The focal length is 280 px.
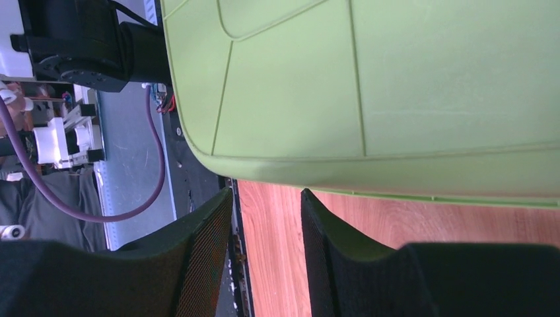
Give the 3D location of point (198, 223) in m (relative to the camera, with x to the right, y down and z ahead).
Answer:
(-0.026, 0.022, 0.094)

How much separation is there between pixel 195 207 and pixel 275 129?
0.266 m

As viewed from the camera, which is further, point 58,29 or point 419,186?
point 58,29

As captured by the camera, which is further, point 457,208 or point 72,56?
point 72,56

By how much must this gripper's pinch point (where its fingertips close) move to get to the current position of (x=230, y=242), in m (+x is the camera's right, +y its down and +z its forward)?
(-0.050, 0.081, 0.184)

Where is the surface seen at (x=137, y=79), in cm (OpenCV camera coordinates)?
(-15.2, -8.4, 30.6)

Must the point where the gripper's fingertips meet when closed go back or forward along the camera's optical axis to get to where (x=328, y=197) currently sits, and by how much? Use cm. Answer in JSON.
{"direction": "forward", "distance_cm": 7.1}

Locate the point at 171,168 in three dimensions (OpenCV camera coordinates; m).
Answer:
(-0.150, 0.017, 0.401)

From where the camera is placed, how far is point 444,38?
3.35 inches

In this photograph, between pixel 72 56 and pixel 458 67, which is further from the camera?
pixel 72 56

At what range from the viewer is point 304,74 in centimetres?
12.4

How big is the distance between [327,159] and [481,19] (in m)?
0.068

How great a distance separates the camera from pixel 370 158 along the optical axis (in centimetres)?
10.7

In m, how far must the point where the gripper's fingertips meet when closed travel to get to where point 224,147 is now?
0.043

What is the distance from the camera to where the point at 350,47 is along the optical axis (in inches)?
4.18

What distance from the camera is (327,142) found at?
0.119 meters

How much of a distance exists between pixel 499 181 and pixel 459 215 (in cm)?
8.7

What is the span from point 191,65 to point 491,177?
0.561 ft

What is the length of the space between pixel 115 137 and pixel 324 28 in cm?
58.1

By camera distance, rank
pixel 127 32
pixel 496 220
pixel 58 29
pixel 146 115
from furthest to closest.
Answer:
pixel 146 115, pixel 127 32, pixel 58 29, pixel 496 220

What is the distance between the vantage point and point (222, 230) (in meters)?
0.117

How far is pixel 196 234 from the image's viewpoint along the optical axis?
3.40 inches

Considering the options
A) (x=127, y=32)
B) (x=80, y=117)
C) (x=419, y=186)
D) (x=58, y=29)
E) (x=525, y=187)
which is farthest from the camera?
(x=80, y=117)

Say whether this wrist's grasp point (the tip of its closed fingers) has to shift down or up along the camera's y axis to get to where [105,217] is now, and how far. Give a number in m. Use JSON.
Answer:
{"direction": "down", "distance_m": 0.050}

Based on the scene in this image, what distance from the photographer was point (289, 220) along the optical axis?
0.254 m

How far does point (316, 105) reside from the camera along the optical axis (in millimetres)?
121
